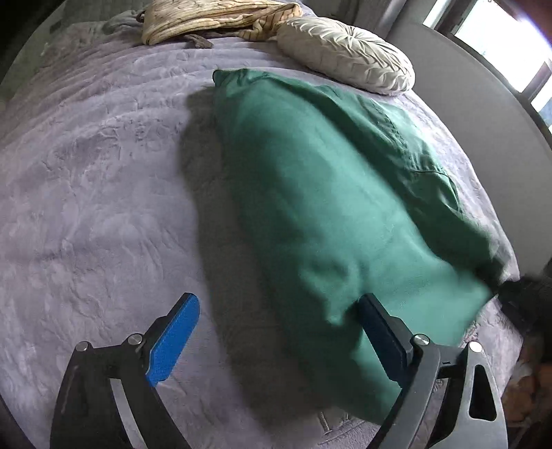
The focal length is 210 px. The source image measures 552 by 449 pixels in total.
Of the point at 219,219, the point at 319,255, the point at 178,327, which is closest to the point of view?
the point at 178,327

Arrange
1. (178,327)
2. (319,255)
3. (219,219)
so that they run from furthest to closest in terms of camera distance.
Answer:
(219,219), (319,255), (178,327)

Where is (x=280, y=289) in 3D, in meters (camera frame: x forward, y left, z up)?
(0.129, -0.002, -0.033)

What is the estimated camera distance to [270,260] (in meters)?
0.14

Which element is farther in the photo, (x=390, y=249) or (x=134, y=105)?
(x=134, y=105)

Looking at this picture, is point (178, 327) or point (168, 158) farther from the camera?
point (168, 158)

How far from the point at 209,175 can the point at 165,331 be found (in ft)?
0.45

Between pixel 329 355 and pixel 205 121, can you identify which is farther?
pixel 205 121

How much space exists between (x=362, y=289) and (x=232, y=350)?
9.4 cm

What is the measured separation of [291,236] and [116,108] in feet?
0.99

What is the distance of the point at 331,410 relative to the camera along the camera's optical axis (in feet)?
0.40

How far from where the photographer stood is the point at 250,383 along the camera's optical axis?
4.80 inches

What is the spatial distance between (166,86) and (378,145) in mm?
299

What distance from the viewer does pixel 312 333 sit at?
4.43 inches

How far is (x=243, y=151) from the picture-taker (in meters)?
0.16

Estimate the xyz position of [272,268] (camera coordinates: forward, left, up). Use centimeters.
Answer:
(13.3, 0.3, -2.1)

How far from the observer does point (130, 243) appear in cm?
13.9

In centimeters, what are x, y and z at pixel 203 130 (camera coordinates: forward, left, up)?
(19.9, 7.9, 11.2)

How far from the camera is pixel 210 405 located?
4.28 inches

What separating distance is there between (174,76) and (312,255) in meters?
0.35

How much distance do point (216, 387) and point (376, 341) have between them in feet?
0.36

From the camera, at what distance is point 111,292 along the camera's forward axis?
12.2cm

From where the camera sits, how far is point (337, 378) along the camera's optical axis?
10.2 centimetres

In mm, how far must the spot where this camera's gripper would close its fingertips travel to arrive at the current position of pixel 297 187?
66

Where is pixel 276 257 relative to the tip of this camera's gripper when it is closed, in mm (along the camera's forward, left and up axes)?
(0, 0, 21)

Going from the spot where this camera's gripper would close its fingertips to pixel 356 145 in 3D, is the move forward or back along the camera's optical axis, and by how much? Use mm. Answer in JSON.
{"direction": "forward", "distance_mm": 45}

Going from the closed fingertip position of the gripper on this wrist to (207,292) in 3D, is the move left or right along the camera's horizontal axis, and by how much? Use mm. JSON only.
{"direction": "left", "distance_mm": 49}
